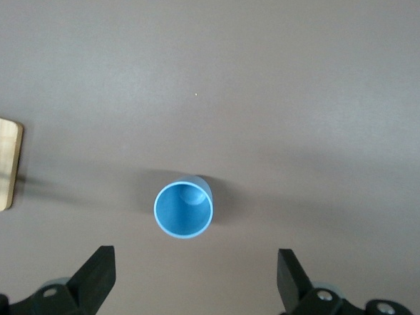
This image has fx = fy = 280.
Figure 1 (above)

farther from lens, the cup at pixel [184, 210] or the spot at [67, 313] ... the cup at pixel [184, 210]
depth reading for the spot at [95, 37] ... 444 mm
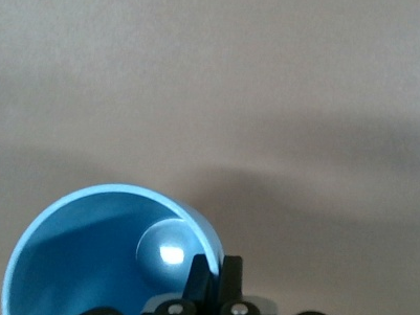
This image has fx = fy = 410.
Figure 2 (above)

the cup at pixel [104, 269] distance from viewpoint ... 199 mm
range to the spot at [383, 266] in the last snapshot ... 275 mm
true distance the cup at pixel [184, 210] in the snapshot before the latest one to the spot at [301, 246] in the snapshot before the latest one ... 215 mm
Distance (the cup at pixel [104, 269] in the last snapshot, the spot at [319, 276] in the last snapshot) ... 152 mm
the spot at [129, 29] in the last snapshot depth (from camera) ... 258 mm
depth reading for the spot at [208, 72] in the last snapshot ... 260 mm
